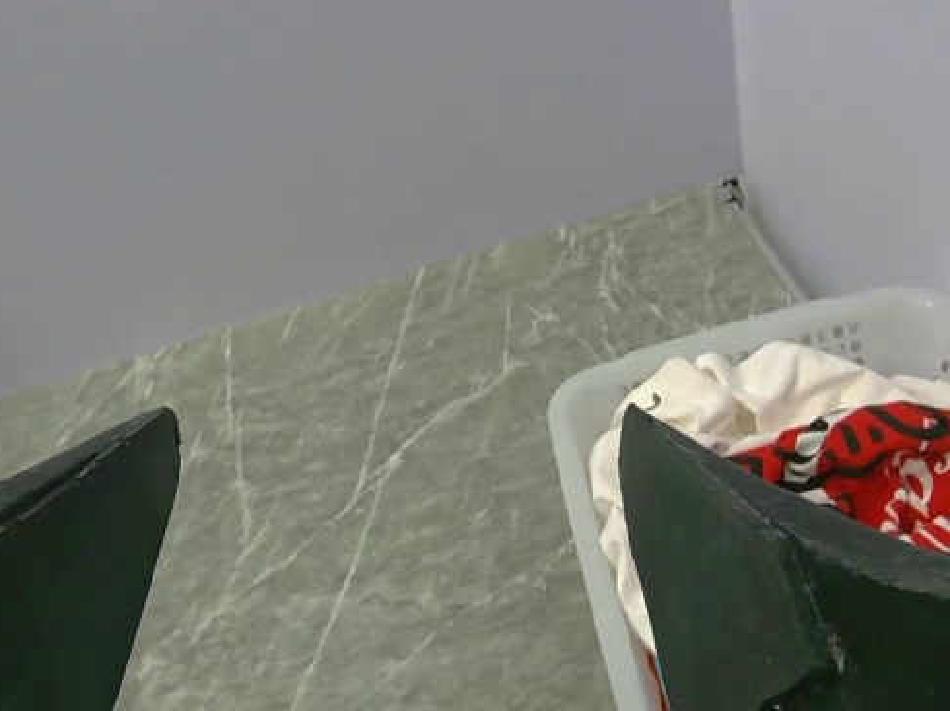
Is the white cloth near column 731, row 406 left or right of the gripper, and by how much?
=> 20.0 cm right.
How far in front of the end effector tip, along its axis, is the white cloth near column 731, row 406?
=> That'd be 19.5 cm.
